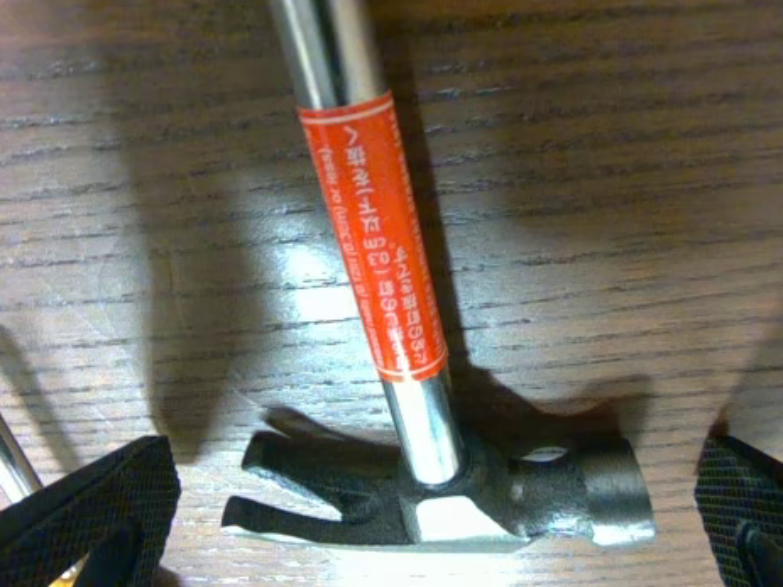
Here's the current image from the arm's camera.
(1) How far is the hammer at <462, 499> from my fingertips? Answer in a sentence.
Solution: From the end effector fingertips to the hammer at <462, 499> it is 1.5 centimeters.
